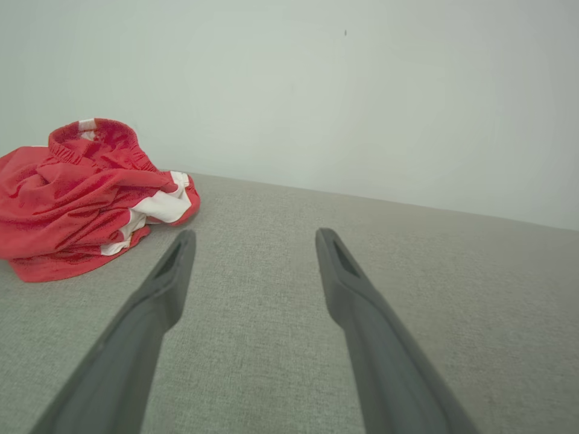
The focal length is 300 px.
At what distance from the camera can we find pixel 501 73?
590mm

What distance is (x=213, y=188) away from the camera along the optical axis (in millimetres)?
441

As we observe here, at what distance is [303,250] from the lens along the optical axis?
0.32 m

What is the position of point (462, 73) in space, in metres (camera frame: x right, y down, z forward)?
(0.324, -0.271, 0.589)

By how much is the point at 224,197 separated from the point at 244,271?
6.55 inches

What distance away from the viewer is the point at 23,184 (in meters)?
0.24

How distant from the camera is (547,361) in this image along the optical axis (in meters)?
0.25

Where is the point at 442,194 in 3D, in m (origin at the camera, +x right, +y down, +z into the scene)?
(0.342, -0.050, 0.697)

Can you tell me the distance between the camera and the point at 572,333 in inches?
11.15

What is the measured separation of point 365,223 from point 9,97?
0.82 m

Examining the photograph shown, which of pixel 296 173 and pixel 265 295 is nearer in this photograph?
pixel 265 295

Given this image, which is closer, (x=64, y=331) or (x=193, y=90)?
(x=64, y=331)

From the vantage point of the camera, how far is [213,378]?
19.0 centimetres

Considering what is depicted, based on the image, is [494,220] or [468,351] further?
[494,220]

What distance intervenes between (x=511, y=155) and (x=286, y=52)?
0.51 meters

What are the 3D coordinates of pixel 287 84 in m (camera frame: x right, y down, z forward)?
(-0.004, -0.265, 0.594)

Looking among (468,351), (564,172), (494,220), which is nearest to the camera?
(468,351)

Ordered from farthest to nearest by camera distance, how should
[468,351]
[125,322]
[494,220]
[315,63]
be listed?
[315,63], [494,220], [468,351], [125,322]

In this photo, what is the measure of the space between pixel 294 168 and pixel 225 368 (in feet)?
1.72

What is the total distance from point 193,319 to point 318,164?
504mm

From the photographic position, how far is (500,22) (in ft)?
1.81

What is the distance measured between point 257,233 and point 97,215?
0.553 ft

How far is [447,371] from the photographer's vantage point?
0.23 m
